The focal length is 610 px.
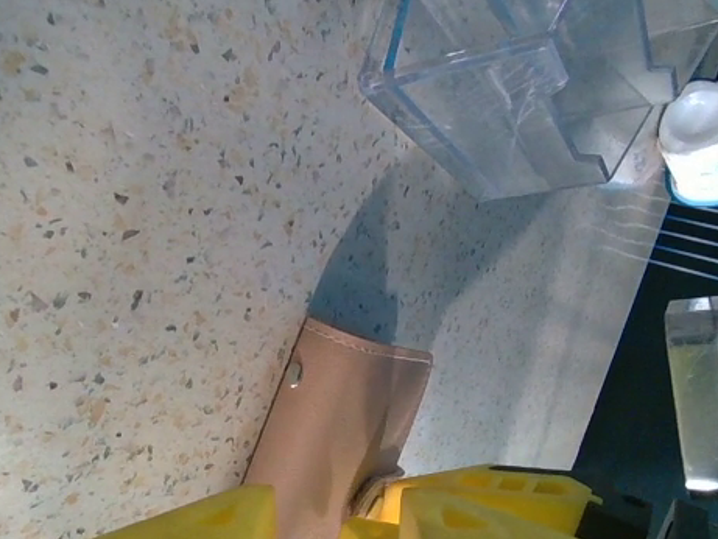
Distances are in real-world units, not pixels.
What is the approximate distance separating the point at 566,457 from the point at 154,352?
57.9 centimetres

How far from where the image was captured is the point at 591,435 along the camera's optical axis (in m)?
0.734

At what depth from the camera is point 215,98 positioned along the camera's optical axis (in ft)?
0.413

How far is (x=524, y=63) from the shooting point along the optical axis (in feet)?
0.506

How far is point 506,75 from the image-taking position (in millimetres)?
160

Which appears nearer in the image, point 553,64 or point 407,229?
point 553,64

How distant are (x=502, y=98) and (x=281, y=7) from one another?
0.067 metres

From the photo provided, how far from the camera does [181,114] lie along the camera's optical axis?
12.0 centimetres

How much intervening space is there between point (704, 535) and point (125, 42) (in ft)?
0.586

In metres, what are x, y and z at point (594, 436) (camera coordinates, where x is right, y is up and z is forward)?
(0.282, -0.201, 0.731)

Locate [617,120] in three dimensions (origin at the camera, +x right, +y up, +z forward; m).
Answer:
(0.088, 0.051, 0.214)

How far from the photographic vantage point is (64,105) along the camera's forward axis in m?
0.100

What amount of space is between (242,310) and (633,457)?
2.265 feet

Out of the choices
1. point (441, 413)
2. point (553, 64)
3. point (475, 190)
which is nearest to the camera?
point (553, 64)

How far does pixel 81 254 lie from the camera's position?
0.360 ft

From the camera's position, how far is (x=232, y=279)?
0.145 metres

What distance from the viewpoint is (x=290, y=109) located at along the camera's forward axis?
14.5cm

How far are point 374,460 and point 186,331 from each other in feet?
0.276

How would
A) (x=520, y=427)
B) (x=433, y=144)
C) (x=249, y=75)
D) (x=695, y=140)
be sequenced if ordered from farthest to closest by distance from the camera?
1. (x=695, y=140)
2. (x=520, y=427)
3. (x=433, y=144)
4. (x=249, y=75)

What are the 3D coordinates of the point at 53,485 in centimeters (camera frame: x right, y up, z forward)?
(-6.2, -4.4, 11.8)

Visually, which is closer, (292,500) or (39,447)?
(39,447)

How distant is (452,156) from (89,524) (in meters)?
0.150

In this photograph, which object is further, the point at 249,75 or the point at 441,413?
the point at 441,413
